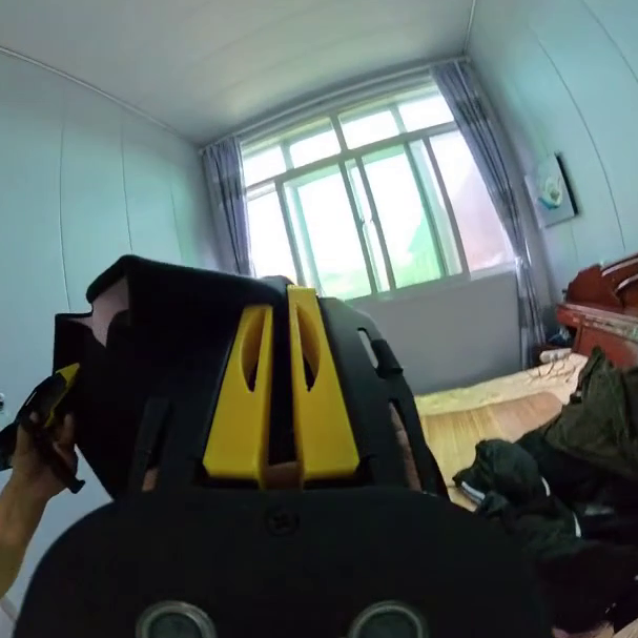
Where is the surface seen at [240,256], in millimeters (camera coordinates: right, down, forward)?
(-833, -656, 2978)

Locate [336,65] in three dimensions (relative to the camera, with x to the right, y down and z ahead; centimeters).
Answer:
(22.9, -233.6, 210.6)

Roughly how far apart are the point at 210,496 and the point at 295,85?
323.6 cm

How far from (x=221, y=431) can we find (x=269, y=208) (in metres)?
3.221

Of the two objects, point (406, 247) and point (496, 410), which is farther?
point (406, 247)

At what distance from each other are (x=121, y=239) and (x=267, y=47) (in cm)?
198.8

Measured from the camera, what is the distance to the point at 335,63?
6.817ft

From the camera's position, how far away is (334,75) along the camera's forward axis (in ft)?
7.339

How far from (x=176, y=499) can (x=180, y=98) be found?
10.557ft

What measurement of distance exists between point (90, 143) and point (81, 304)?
131.9cm

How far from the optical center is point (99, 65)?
53.09 inches

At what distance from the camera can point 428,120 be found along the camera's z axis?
2.362 metres

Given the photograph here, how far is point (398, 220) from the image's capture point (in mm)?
2611

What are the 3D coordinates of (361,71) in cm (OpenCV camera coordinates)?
(47.6, -238.4, 223.3)

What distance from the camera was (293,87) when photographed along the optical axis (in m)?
2.338

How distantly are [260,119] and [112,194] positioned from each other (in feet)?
6.100

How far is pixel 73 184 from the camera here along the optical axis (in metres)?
1.424

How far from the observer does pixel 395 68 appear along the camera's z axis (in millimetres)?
2202

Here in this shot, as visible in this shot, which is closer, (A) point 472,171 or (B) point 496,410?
(B) point 496,410

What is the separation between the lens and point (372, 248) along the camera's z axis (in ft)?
8.930
